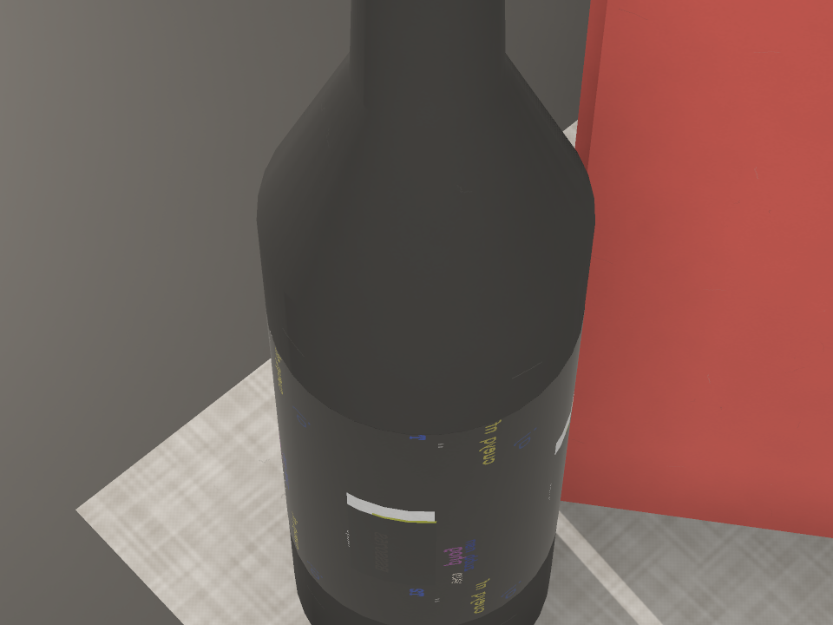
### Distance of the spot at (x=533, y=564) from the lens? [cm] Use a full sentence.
The spot at (x=533, y=564) is at a depth of 59.4 cm.

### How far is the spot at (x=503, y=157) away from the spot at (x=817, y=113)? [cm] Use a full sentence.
Measured in 3D, the distance from the spot at (x=503, y=157) to the spot at (x=817, y=113) is 7.9 cm.

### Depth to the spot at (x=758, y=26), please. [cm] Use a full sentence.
The z-distance from the camera to the spot at (x=758, y=26) is 46.2 cm.

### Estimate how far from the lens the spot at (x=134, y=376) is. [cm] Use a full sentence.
Along the camera's viewing axis, the spot at (x=134, y=376) is 68.3 cm out.

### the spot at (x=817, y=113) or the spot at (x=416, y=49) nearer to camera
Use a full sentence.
In this photo, of the spot at (x=817, y=113) and the spot at (x=416, y=49), the one closer to the camera is the spot at (x=416, y=49).

